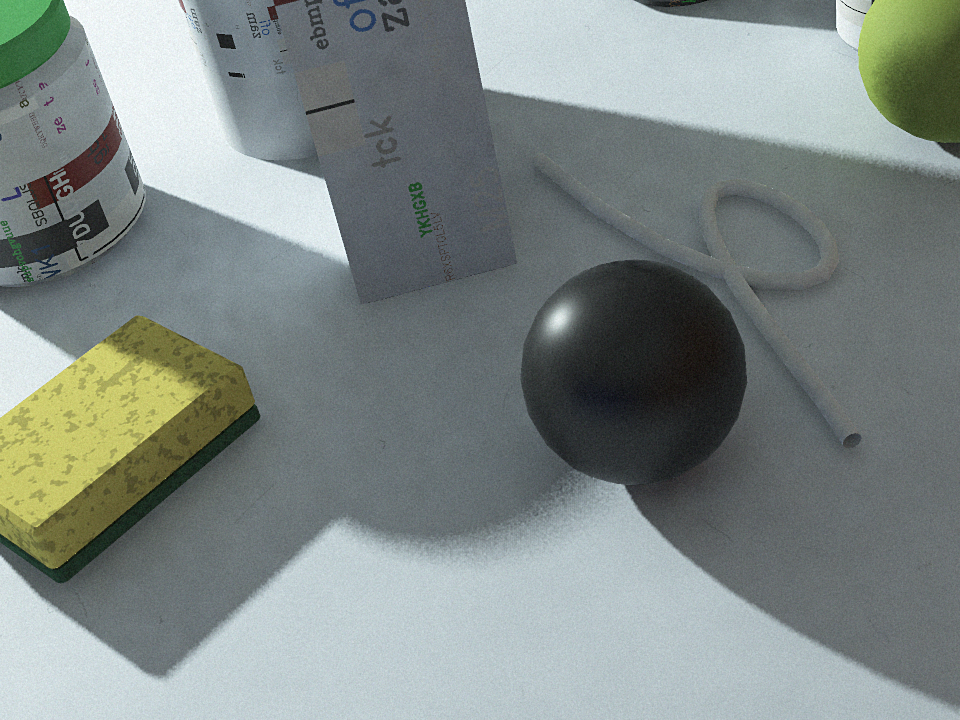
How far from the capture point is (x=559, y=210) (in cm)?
57.9

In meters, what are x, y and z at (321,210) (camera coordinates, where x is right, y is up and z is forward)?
(-0.063, 0.059, 0.606)

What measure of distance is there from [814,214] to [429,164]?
0.138 metres

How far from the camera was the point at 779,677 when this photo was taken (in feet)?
1.328

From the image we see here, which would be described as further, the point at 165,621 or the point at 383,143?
the point at 383,143

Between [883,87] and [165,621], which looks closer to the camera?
[165,621]

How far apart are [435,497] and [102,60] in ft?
1.177

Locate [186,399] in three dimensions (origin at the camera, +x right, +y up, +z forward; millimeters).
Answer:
(-95, -13, 494)

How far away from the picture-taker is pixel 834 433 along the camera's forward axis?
468 mm

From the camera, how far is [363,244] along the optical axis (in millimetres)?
539

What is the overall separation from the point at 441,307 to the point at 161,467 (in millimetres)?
118

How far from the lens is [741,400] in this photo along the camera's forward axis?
0.442 m

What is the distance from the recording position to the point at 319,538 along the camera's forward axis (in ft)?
1.548

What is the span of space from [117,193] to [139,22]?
7.51 inches

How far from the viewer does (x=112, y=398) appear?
50.1 cm

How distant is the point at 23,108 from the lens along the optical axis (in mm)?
551

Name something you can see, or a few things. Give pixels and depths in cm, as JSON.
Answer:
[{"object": "sponge", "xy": [113, 442], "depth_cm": 48.4}]

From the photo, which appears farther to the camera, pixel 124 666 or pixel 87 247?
pixel 87 247
